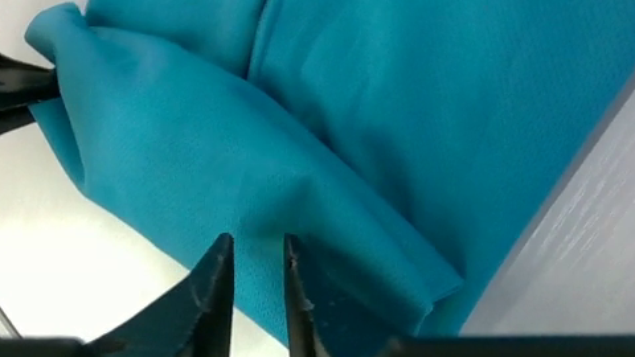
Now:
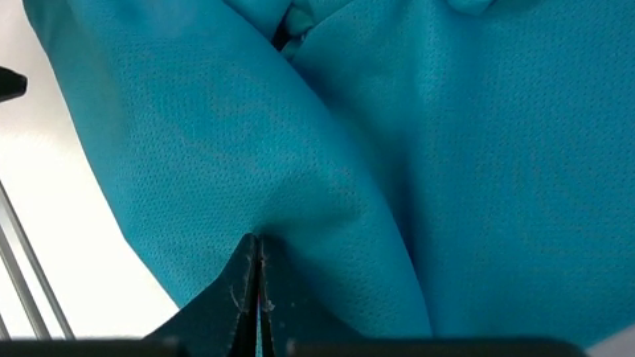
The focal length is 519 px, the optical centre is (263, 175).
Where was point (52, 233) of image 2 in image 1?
[23, 301]
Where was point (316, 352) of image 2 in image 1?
on the gripper
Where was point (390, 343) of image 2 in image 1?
on the gripper
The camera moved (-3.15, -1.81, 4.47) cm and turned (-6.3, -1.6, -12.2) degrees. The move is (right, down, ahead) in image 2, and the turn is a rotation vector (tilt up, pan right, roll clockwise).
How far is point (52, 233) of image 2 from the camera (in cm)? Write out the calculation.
In image 1: (23, 301)
Lens distortion: small
Corrected for the turn = (23, 301) rotated by (6.3, 1.6, 12.2) degrees = (29, 191)
Parallax in y = 191 - 233 = -42 px
Pixels from centre = 191 - 175 = 16 px
Depth = (focal length * move down - pixels from centre * move ahead) / parallax = (519 * (-1.81) - 16 * 4.47) / (-42) = (-939.39 - 71.52) / (-42) = -1010.91 / (-42) = 24.1 cm
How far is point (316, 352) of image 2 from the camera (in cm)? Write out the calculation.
In image 1: it moves with the camera, so can't triangulate
Depth: about 3.4 cm
